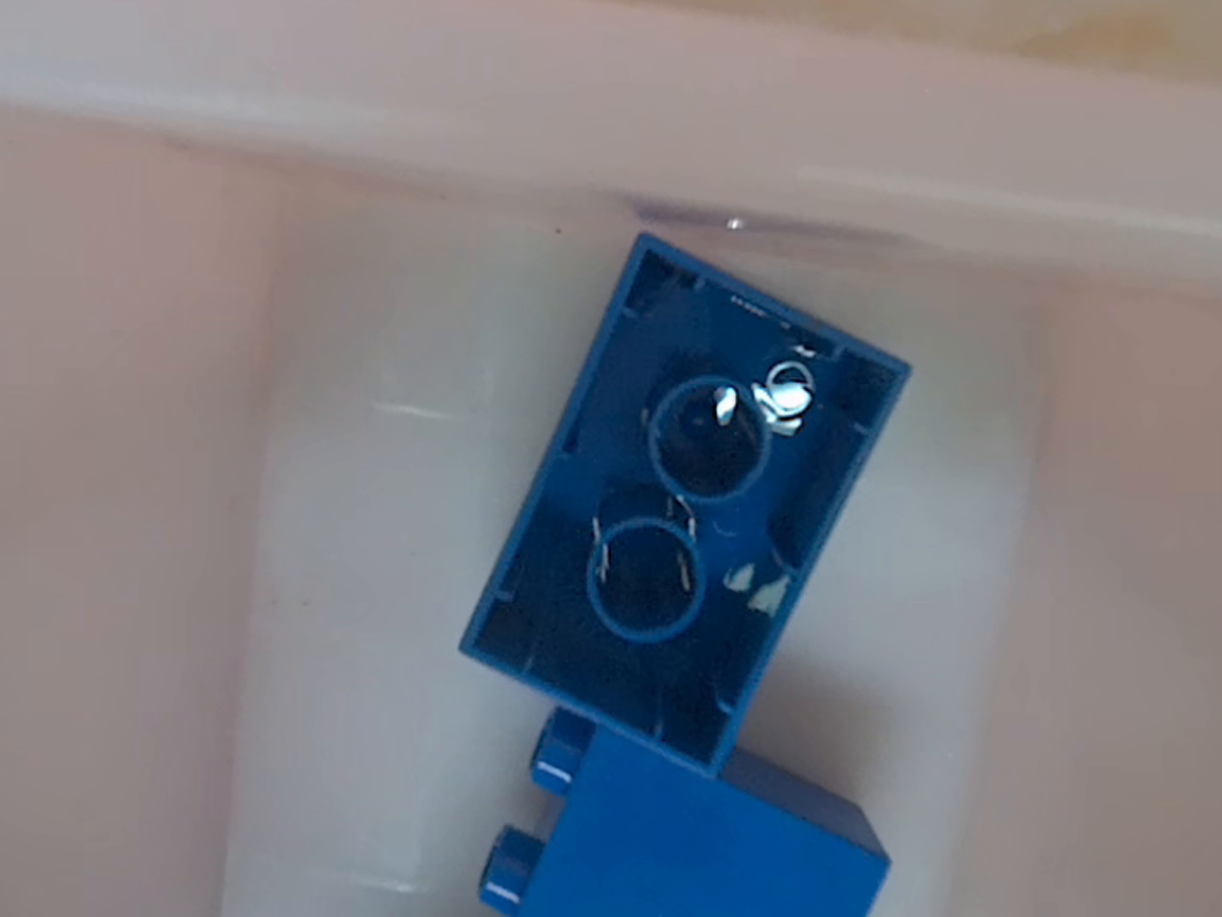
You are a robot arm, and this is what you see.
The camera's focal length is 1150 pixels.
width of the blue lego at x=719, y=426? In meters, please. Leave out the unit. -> 0.031
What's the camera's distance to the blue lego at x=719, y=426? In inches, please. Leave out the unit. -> 5.0
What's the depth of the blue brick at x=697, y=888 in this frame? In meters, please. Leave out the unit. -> 0.138
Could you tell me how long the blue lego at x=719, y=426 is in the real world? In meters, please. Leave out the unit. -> 0.048
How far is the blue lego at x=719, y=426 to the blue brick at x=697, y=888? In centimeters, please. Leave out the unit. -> 5.3
